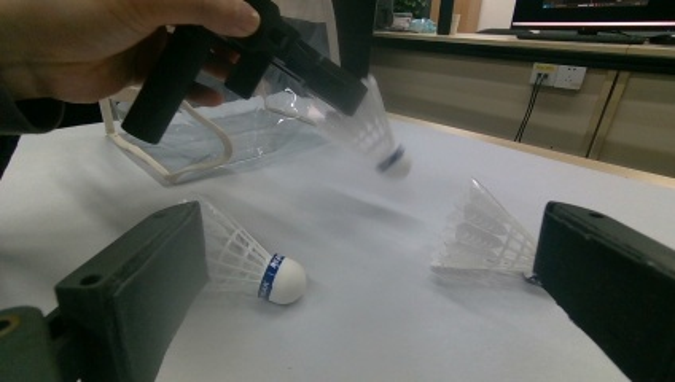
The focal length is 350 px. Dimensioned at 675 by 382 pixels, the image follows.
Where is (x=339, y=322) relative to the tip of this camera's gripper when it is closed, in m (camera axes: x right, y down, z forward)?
(-0.007, 0.066, 0.077)

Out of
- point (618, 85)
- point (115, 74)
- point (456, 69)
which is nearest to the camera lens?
point (115, 74)

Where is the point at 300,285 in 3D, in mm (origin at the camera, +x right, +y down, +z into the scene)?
(-21, 54, 196)

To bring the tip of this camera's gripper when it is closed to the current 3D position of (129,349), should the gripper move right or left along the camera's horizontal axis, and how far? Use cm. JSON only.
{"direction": "left", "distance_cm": 4.4}

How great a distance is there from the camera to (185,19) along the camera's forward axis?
17.5 centimetres

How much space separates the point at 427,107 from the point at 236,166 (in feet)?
4.544

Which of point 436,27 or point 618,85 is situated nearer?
point 618,85

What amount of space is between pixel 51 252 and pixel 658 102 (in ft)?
4.964

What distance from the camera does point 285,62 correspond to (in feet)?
0.674

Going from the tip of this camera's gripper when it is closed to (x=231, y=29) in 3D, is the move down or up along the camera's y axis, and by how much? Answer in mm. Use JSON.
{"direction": "up", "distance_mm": 91}

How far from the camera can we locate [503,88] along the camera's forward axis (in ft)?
4.459

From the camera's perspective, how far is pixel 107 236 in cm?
25.6

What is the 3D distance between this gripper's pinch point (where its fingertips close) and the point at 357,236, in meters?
0.155

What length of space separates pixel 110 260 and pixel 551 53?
58.37 inches

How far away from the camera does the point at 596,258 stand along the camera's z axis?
0.067 meters

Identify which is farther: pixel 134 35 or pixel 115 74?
pixel 115 74

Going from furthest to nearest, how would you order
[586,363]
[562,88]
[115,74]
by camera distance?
[562,88]
[115,74]
[586,363]

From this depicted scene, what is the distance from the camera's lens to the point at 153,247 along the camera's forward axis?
2.63 inches

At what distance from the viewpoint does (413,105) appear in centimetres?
165.3

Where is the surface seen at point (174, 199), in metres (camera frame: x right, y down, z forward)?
(-0.146, 0.008, 0.310)

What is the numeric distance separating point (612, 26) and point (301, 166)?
1.537 m

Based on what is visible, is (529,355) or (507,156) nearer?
(529,355)

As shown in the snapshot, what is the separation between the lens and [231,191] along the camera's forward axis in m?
0.325

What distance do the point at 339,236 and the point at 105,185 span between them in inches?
9.40

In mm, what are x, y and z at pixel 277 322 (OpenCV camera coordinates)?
(-32, 72, 189)

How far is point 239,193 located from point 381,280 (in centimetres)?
16.7

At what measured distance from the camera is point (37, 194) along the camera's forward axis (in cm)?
31.3
